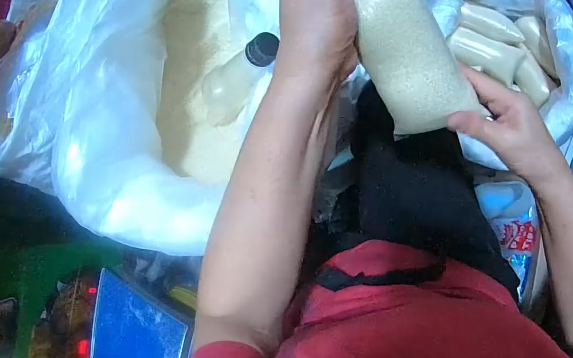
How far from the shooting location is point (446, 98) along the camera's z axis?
0.245 m

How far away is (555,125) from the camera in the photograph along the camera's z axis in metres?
0.434

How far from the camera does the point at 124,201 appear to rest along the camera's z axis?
33.3cm

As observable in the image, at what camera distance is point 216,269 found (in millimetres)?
256

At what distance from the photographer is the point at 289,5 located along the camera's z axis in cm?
21.1

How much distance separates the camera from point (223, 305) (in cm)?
25.5

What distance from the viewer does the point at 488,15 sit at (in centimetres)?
52.6

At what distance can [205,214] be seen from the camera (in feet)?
1.017

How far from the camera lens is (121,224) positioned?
0.333 meters

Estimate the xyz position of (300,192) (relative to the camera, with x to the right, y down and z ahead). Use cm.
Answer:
(1.0, 1.0, 25.3)
